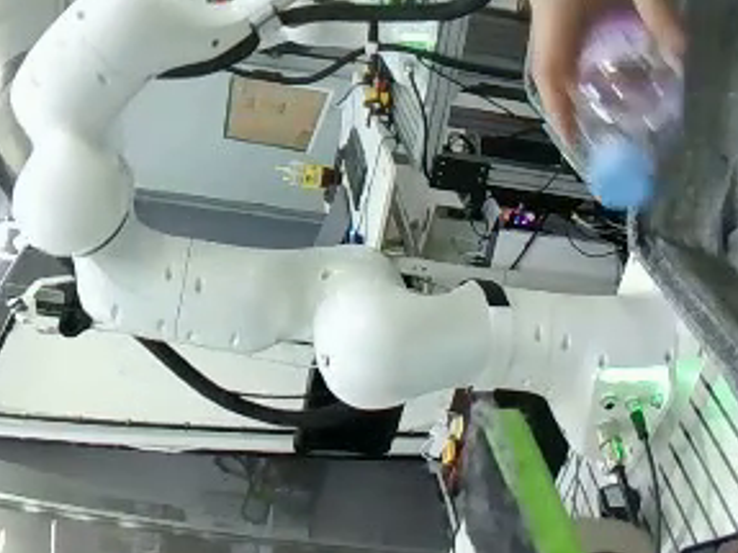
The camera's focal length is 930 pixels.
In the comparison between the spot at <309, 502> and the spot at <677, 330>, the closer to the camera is the spot at <677, 330>.
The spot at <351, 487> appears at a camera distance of 406 cm.
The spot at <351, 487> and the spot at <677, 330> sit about 324 cm from each other.
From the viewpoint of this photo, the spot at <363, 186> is 284 cm away.
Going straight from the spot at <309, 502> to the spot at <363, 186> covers 171 cm.
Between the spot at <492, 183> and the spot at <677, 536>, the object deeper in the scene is the spot at <492, 183>.
